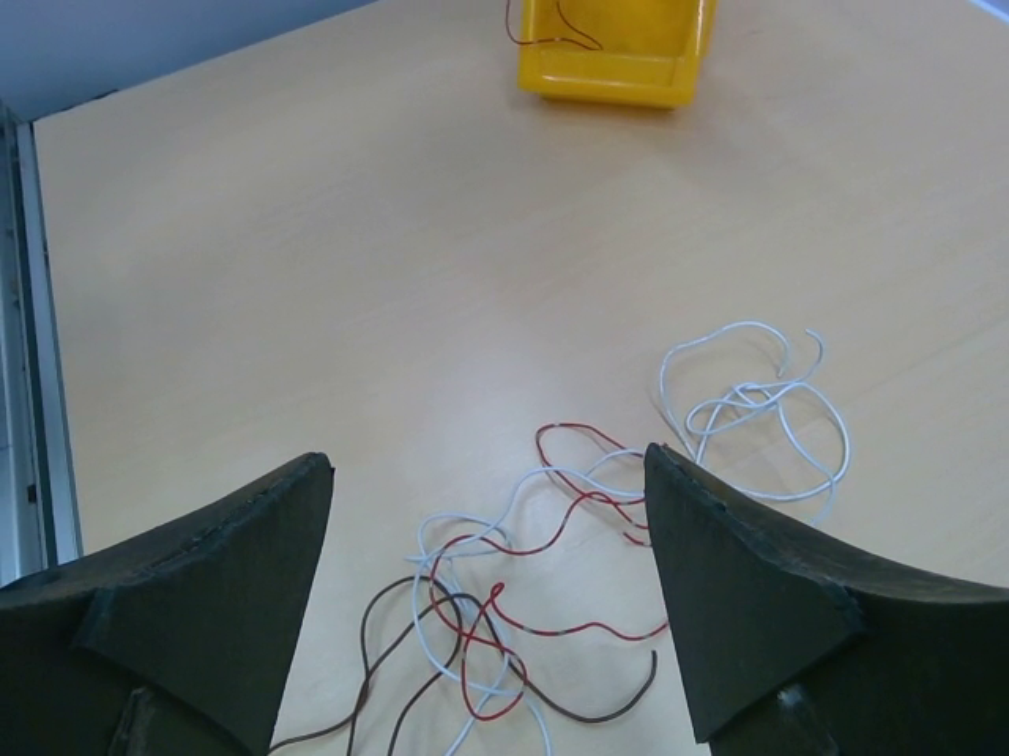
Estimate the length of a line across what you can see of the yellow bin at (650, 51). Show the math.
Real size ~ 12.4 cm
Opposite edges: (519, 54), (705, 54)
Apparent size = 705 - 519 = 186 px
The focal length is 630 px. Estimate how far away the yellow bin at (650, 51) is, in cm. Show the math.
Distance from the camera = focal length * real size / apparent size = 630 * 12.4 / 186 = 42.0 cm
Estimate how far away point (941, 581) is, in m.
0.07
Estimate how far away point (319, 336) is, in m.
0.36
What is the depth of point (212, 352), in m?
0.36
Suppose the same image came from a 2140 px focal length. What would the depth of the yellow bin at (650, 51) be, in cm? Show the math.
Distance from the camera = focal length * real size / apparent size = 2140 * 12.4 / 186 = 142.7 cm
